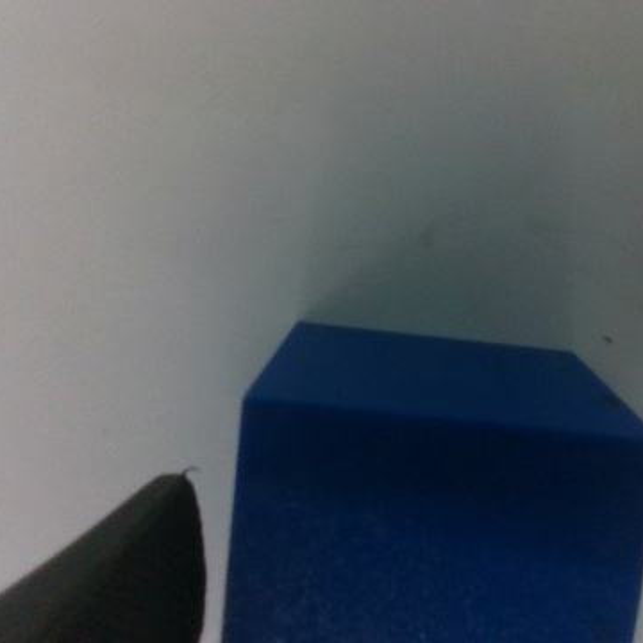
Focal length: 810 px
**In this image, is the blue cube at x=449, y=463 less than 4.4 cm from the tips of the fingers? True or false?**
true

